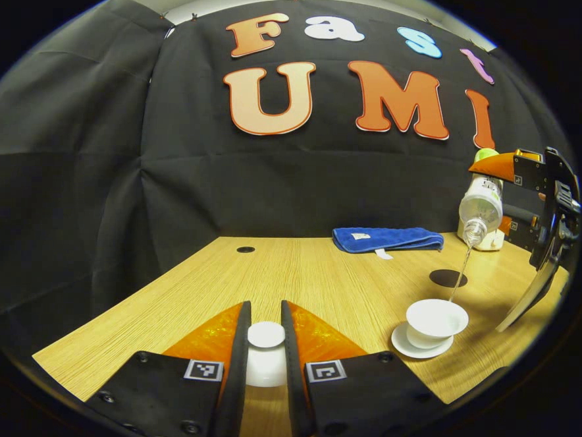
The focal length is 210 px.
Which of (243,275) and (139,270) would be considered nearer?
(243,275)

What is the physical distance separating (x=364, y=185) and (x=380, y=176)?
0.216 ft

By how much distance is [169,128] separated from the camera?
58.5 centimetres

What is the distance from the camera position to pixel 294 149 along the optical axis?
2.100 feet

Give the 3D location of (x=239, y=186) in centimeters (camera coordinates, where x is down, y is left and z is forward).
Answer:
(-12.2, 17.3, 68.9)

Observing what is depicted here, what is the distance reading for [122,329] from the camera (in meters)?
0.18

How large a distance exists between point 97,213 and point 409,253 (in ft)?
2.97

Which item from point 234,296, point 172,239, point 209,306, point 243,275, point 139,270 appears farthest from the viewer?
point 172,239

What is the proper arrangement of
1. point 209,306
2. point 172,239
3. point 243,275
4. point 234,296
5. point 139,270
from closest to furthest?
point 209,306
point 234,296
point 243,275
point 139,270
point 172,239

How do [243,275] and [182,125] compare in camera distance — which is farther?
[182,125]

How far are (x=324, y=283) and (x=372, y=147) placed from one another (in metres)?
0.49

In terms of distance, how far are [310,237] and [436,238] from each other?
43.4 centimetres

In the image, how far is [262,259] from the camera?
55.6 centimetres

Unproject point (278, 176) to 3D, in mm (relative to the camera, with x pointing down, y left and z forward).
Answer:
(-154, 38, 673)

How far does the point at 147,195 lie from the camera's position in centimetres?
61.3

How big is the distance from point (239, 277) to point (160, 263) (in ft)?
1.59

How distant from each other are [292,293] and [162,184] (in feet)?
1.95

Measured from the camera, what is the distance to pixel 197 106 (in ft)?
1.97

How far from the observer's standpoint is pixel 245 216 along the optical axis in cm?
72.5

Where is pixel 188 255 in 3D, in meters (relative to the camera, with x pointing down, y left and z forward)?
(0.164, 0.390, 0.730)

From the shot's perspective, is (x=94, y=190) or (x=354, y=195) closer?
(x=94, y=190)

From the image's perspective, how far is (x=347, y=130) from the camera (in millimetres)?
606

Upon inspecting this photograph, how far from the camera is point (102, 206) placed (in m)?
0.42
